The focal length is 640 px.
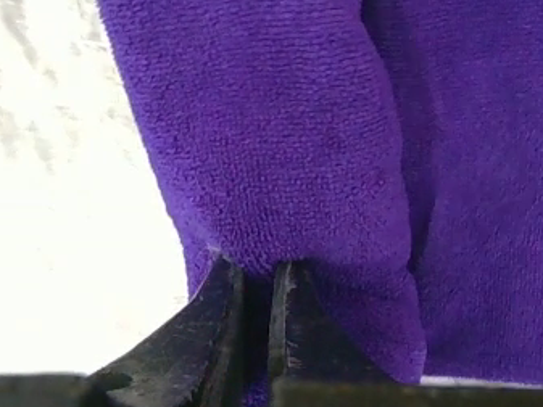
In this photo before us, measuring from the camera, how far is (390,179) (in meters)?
0.135

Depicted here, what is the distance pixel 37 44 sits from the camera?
0.187 meters

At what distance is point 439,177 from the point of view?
0.150 m

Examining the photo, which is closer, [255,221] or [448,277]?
[255,221]

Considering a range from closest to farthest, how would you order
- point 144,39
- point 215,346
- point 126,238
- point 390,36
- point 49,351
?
point 215,346 → point 144,39 → point 390,36 → point 126,238 → point 49,351

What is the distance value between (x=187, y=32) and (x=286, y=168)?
0.106 ft

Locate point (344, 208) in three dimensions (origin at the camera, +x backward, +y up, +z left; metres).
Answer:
(-0.129, -0.001, -0.015)

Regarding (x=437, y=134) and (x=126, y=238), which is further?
(x=126, y=238)

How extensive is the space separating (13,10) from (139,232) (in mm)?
76

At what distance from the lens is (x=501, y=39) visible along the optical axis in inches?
5.37

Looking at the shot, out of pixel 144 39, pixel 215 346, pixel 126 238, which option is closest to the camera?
pixel 215 346

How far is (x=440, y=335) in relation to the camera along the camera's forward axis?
160 millimetres

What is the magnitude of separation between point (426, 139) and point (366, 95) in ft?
0.094

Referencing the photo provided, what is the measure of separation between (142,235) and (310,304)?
0.102m

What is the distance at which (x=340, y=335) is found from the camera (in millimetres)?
94

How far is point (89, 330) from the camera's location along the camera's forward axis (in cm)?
21.9

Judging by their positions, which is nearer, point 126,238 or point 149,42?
point 149,42

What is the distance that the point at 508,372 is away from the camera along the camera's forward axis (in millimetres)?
159

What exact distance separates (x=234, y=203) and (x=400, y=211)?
0.038m

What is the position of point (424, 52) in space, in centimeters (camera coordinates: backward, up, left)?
(-14.2, 3.4, -3.5)

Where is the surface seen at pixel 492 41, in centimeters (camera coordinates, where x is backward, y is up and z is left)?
(-13.7, 3.6, -4.9)

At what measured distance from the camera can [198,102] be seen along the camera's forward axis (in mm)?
124
